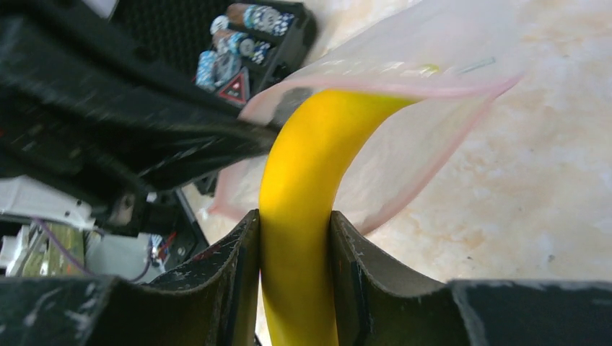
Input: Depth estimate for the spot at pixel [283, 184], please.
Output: About 12.7 centimeters from the camera.
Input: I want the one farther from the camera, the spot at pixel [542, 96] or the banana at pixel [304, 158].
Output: The spot at pixel [542, 96] is more distant.
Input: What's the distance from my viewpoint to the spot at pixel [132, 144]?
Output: Around 14.9 centimeters.
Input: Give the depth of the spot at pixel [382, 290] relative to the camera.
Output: 6.0 centimeters.
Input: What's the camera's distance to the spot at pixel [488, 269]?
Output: Roughly 27.4 centimeters from the viewpoint.
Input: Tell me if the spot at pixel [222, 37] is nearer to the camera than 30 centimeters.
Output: nope
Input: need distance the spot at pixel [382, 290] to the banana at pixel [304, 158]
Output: Estimated: 7.4 centimeters.
